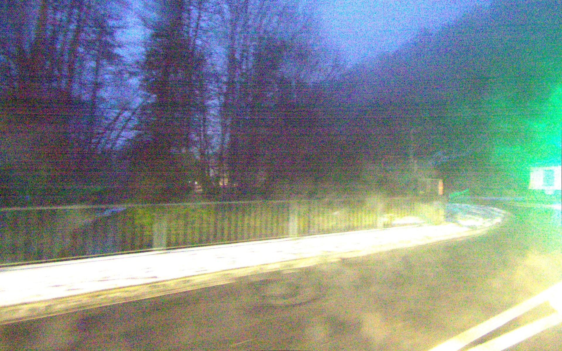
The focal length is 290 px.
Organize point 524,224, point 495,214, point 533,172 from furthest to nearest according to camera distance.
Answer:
point 533,172, point 495,214, point 524,224

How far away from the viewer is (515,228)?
9463 millimetres

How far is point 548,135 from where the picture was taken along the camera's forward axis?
47.4 m

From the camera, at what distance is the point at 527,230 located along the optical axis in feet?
30.6

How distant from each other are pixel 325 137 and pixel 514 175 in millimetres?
44548

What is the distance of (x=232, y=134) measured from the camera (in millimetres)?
20522

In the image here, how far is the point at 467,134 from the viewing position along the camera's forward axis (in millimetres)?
53720

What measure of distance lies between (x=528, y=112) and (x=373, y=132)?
159 feet

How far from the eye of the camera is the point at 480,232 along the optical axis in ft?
28.3

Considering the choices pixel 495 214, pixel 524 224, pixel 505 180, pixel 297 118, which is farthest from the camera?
pixel 505 180

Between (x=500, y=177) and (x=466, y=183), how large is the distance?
4.79 m

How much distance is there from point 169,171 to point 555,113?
60009 millimetres

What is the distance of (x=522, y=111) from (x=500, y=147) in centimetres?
665

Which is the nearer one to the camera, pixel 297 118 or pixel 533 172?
pixel 297 118

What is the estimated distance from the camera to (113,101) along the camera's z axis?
35.3 meters

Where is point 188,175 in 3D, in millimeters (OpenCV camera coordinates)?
(-3957, -99, 11975)

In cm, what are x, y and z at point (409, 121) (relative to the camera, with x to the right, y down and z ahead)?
(1242, -530, 2825)

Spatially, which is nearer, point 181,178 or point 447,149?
point 181,178

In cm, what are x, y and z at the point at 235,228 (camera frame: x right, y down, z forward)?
(-341, 354, 2071)

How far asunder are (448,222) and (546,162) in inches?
1400

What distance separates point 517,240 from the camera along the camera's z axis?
7.45m

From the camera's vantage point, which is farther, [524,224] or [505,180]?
[505,180]

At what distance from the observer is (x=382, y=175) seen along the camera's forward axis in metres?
19.4
